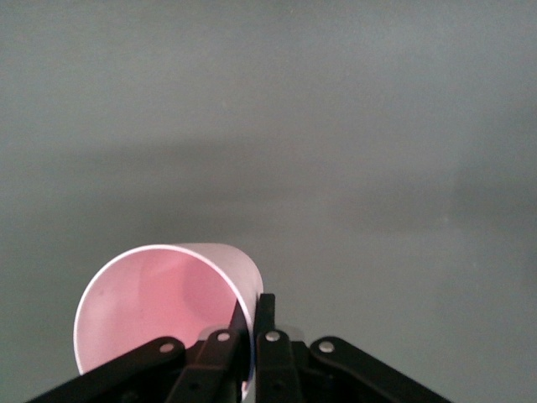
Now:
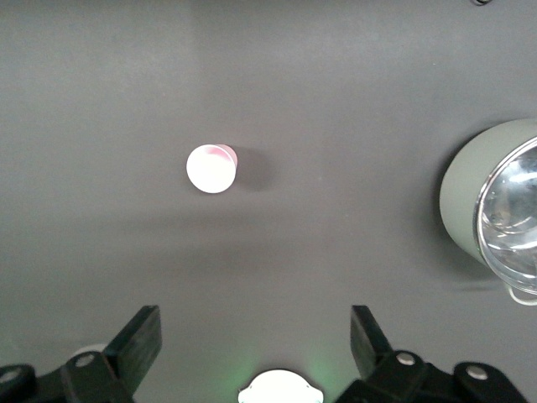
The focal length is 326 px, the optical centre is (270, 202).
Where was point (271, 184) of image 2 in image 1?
[377, 226]
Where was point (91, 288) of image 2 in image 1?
hidden
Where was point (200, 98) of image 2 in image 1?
[283, 108]
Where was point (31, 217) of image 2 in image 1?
[39, 271]
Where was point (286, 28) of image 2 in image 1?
out of view
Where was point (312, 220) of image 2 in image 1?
[428, 270]
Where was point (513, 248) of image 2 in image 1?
out of view
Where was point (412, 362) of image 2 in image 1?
on the gripper
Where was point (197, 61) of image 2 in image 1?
[280, 50]
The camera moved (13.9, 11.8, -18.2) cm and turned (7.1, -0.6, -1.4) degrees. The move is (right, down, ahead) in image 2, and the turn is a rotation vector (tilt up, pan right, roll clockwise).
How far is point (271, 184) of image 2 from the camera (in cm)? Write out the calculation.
In image 1: (377, 226)
Lens distortion: small
Without the rotation = (377, 226) rotated by (-7.1, 0.6, 1.4) degrees = (382, 270)
Parallax in x = 382 - 271 = 111 px
Pixels from centre = 382 - 270 = 112 px
Depth = (focal length · move right - pixels from centre · move ahead) / parallax = (326 · 13.9 - 112 · (-18.2)) / 111 = (4531.4 - (-2038.4)) / 111 = 6569.8 / 111 = 59.2 cm
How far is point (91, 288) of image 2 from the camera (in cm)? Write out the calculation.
In image 1: hidden, so can't triangulate
Depth ≈ 67.6 cm
